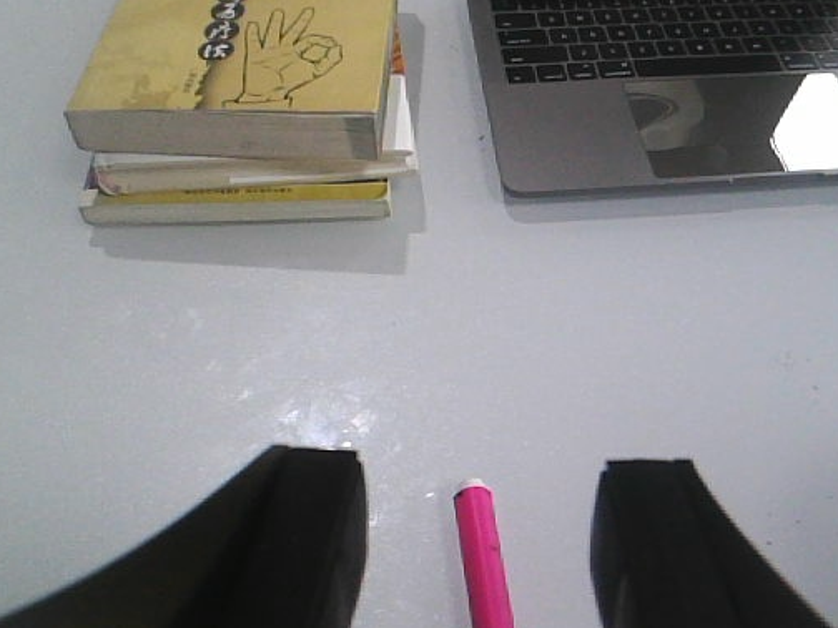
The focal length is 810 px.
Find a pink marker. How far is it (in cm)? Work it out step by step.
Pixel: (474, 504)
Edges: (472, 623), (512, 616)
Span in the image = √((512 - 472)² + (623 - 616)²) = 41 px
Real span ≈ 1.5 cm
Depth = focal length · real span / span in the image = 810 · 1.5 / 41 = 29.6 cm
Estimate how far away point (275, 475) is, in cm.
10.9
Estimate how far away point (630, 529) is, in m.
0.10
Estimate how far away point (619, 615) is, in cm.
9.5
